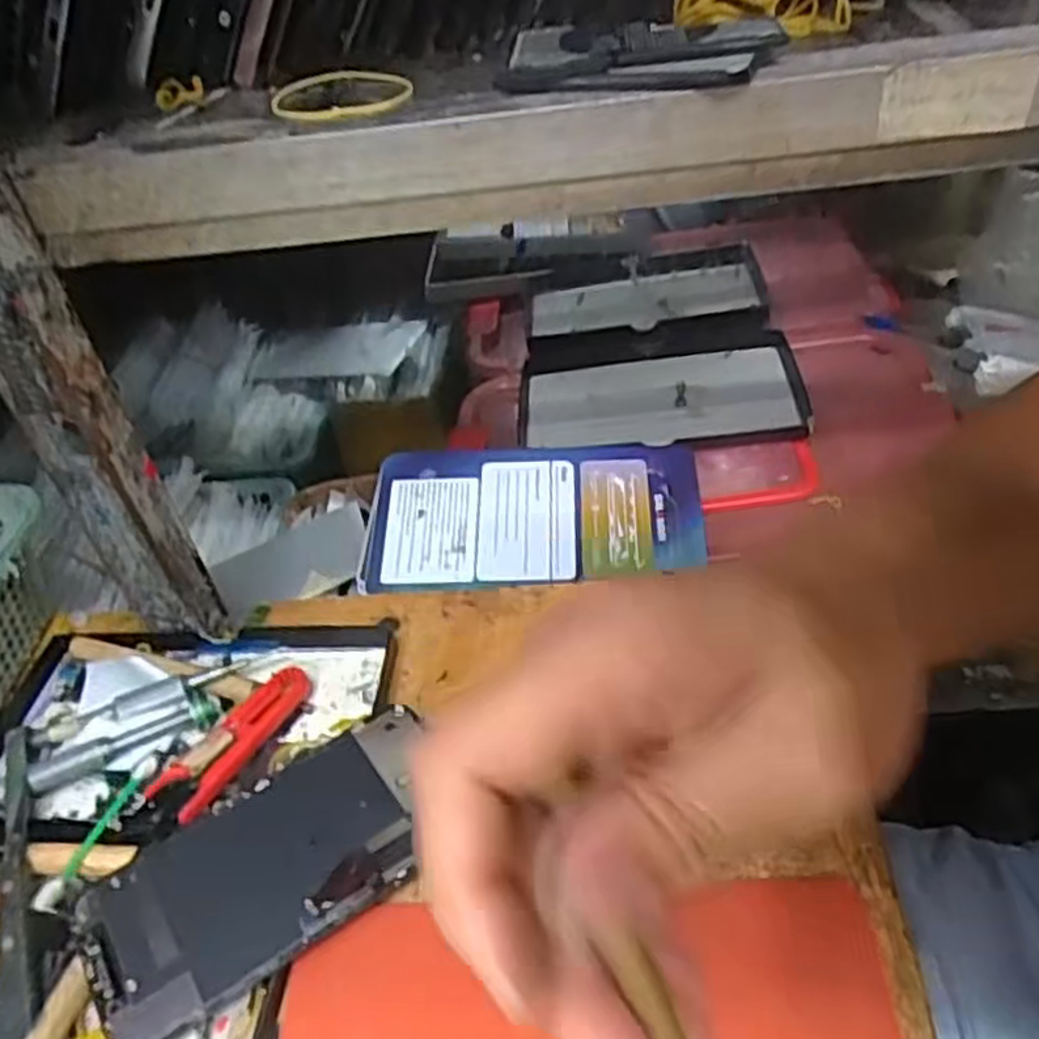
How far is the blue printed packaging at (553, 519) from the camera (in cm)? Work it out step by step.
Opposite edges: (367, 526), (703, 510)
True size parallel to the image plane ≈ 19.0 cm
Size in pixels = √((703 - 367)² + (526 - 510)²) = 336 px
Focal length ≈ 880 px
Distance from the camera = focal length × true size / size in pixels = 880 × 19.0 / 336 = 49.8 cm
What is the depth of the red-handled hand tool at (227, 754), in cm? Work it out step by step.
Opposite edges: (310, 679), (177, 814)
True size parallel to the image plane ≈ 8.4 cm
Size in pixels = √((310 - 177)² + (814 - 679)²) = 190 px
Distance from the camera = focal length × true size / size in pixels = 880 × 8.4 / 190 = 38.9 cm
